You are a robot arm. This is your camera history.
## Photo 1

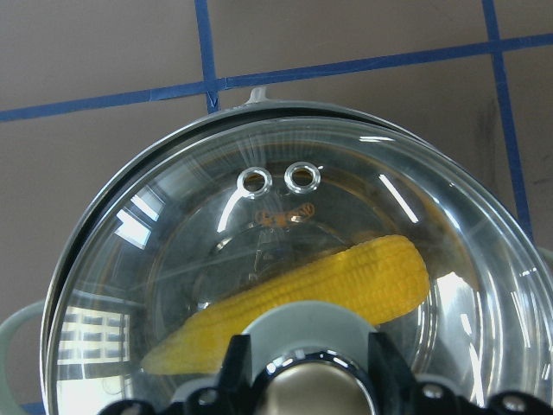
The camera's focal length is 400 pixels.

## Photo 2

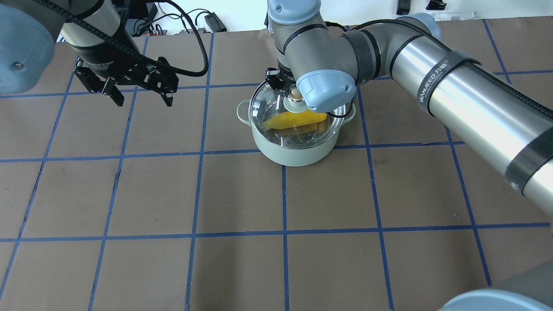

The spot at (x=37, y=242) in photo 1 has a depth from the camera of 32.1 centimeters.
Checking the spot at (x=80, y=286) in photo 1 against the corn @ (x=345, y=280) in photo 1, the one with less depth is the spot at (x=80, y=286) in photo 1.
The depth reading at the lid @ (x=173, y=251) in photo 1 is 22.2 centimeters.
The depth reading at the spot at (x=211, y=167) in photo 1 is 20.2 centimeters.
